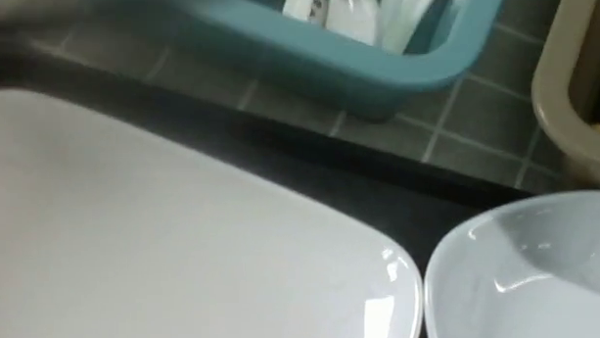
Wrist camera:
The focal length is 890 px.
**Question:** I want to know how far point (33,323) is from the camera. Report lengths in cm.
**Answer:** 39.7 centimetres

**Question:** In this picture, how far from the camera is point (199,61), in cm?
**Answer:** 46.9 centimetres

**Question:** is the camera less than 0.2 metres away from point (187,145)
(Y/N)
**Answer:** N

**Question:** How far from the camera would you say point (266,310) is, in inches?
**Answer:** 15.6 inches

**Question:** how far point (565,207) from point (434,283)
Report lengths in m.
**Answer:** 0.074 metres

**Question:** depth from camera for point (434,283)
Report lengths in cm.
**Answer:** 37.7 centimetres

